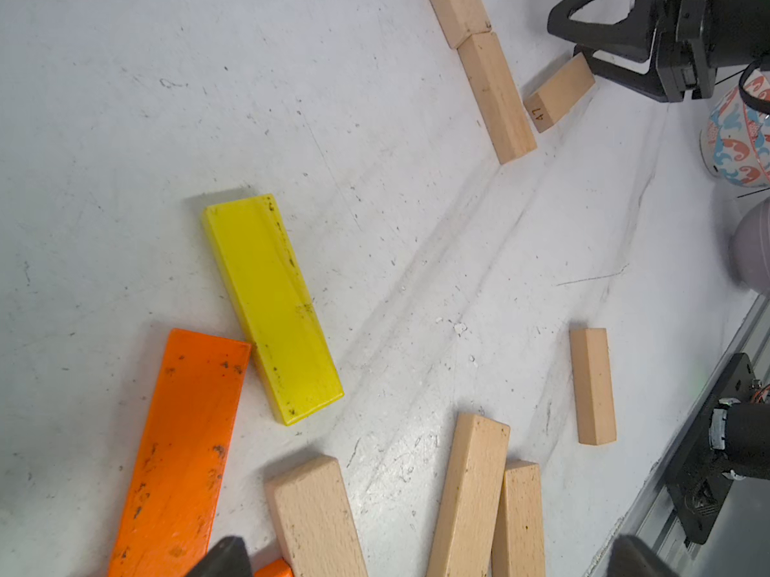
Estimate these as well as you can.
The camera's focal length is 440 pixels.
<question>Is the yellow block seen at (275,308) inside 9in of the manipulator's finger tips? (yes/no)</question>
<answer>yes</answer>
